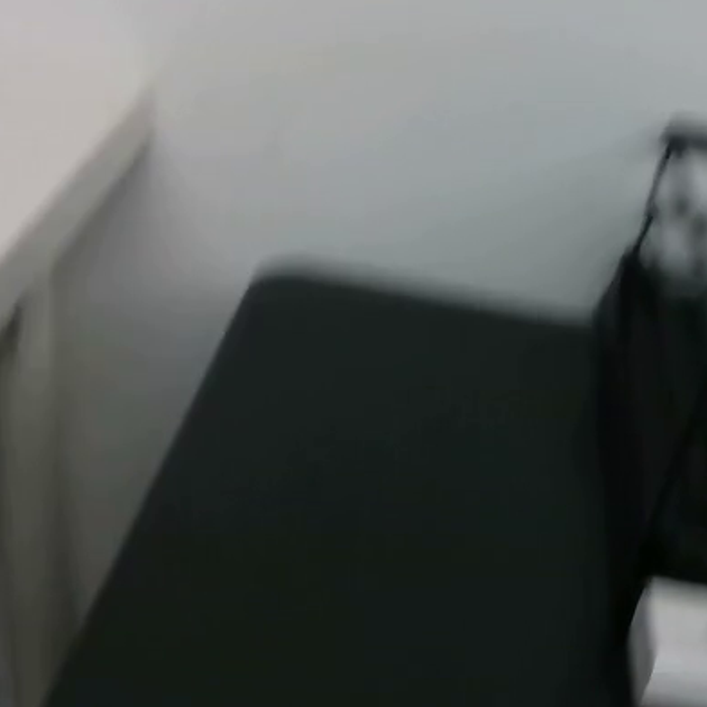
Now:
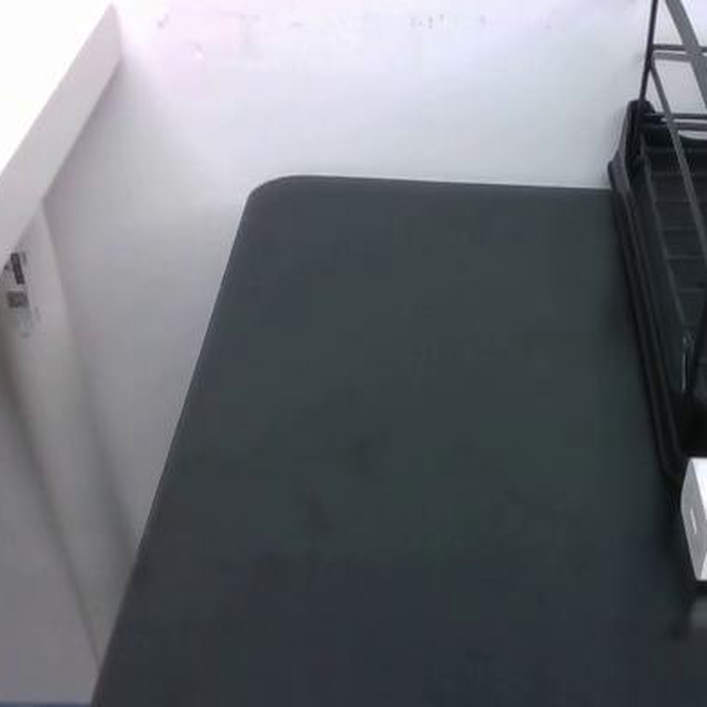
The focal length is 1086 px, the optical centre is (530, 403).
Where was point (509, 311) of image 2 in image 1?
[489, 419]
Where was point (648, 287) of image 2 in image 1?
[624, 420]
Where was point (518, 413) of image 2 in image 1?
[483, 521]
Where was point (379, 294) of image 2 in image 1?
[368, 382]
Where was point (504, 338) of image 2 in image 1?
[480, 444]
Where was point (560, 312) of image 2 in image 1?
[537, 429]
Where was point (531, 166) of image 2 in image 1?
[531, 284]
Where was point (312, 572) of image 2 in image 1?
[261, 646]
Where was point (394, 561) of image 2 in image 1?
[341, 648]
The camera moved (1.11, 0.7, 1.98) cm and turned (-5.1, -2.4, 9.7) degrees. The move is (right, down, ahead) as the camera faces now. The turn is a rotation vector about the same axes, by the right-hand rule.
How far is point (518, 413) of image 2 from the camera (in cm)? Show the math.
Same point in image 1: (483, 521)
Lens distortion: small
Corrected for the turn = (483, 521) rotated by (5.1, 2.4, -9.7) degrees = (541, 427)
Shift in x = 541 - 518 = 23 px
Pixels from centre = 541 - 530 = 11 px
Depth = (focal length · move right - pixels from centre · move ahead) / shift = (1086 · 1.11 - 11 · 1.98) / 23 = (1205.46 - 21.78) / 23 = 1183.68 / 23 = 51.5 cm
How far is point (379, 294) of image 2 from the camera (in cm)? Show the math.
Same point in image 1: (368, 382)
Lens distortion: small
Corrected for the turn = (368, 382) rotated by (5.1, 2.4, -9.7) degrees = (404, 310)
Shift in x = 404 - 379 = 25 px
Pixels from centre = 404 - 530 = -126 px
Depth = (focal length · move right - pixels from centre · move ahead) / shift = (1086 · 1.11 - (-126) · 1.98) / 25 = (1205.46 - (-249.48)) / 25 = 1454.94 / 25 = 58.2 cm
